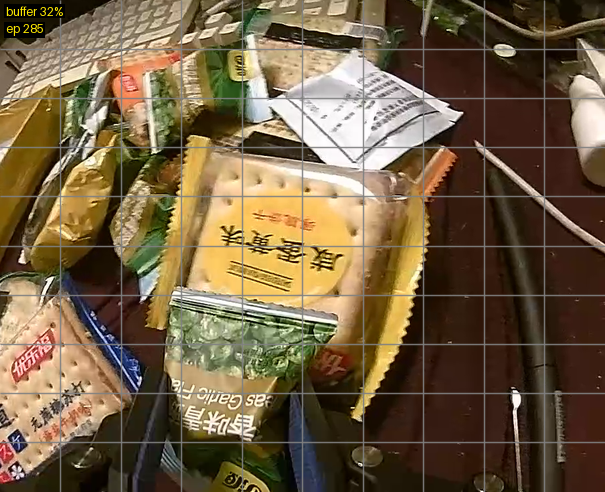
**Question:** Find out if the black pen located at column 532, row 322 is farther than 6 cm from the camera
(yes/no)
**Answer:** Yes.

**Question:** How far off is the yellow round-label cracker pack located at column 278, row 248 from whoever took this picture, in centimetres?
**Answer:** 13.2

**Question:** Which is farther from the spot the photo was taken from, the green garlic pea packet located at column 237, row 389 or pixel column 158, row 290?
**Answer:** pixel column 158, row 290

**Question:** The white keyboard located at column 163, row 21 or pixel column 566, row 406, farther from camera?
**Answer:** white keyboard located at column 163, row 21

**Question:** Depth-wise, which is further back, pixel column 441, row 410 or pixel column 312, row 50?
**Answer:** pixel column 312, row 50

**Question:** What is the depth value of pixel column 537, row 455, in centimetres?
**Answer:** 9.3

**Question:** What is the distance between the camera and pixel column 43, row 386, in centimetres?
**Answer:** 12.9

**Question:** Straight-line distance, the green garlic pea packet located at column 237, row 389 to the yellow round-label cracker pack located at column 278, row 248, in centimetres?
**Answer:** 4.9

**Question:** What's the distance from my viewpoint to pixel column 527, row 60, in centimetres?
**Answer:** 17.4

